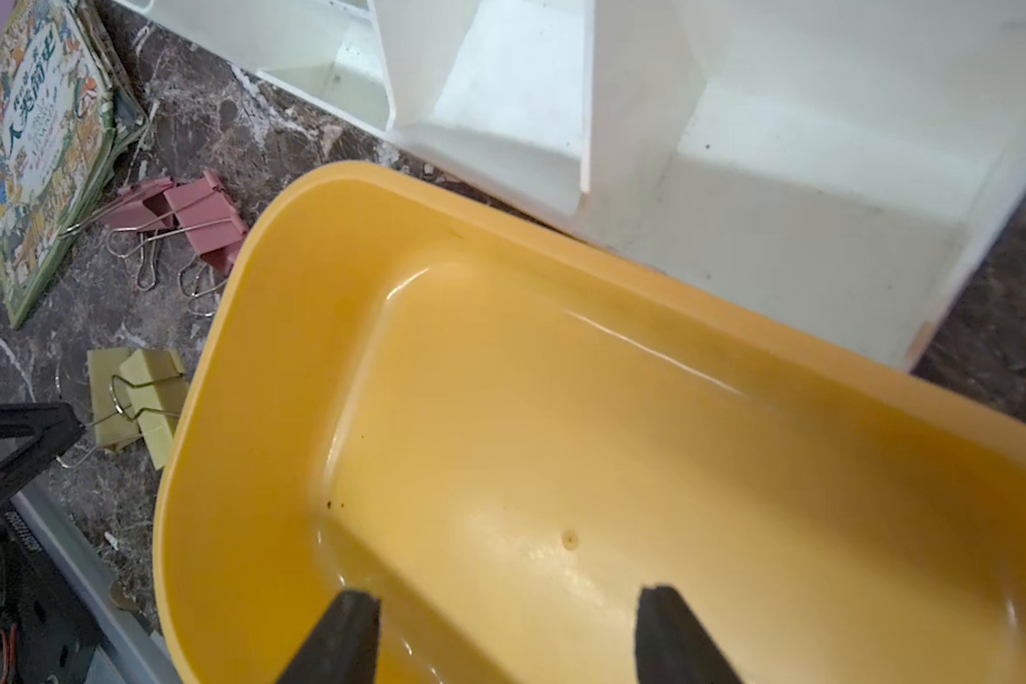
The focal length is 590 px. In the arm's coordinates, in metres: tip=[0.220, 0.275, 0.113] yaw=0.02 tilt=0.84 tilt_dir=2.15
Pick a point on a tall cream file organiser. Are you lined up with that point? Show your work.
Tall cream file organiser: at (768, 81)
Where the gripper would land if lowered straight down: (666, 535)
Error right in the image ≈ 0.040 m
Error up in the image ≈ 0.120 m
Image right, in the arm's axes = (cos(yaw), sin(yaw)) = (cos(0.02), sin(0.02)) = (1.000, 0.020)
Image up, in the arm's axes = (-sin(yaw), cos(yaw)) = (-0.020, 1.000)
Move = error right * image right + error up * image up = 0.040 * (1.000, 0.020) + 0.120 * (-0.020, 1.000) = (0.038, 0.121) m
Target = tip + move = (0.220, 0.275) + (0.038, 0.121) = (0.258, 0.396) m
Length of the move = sqrt(0.038^2 + 0.121^2) = 0.127 m
Lined up (within 0.02 m)? 0.127 >= 0.02, so no
